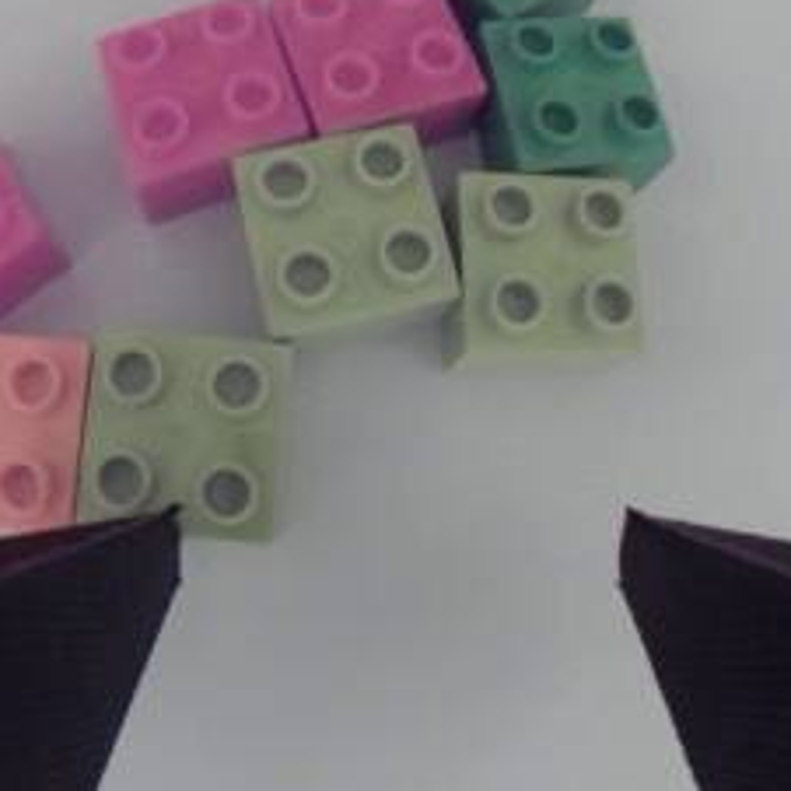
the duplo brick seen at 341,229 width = 3 cm
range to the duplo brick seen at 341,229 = 13 cm
